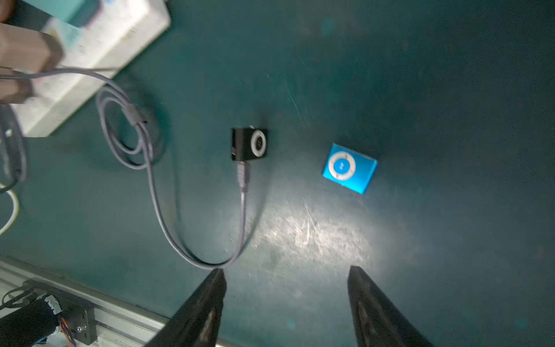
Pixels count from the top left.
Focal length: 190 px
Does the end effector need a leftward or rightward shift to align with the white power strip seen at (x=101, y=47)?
The white power strip seen at (x=101, y=47)? left.
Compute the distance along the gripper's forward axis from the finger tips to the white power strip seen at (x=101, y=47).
Approximately 7.7 in.
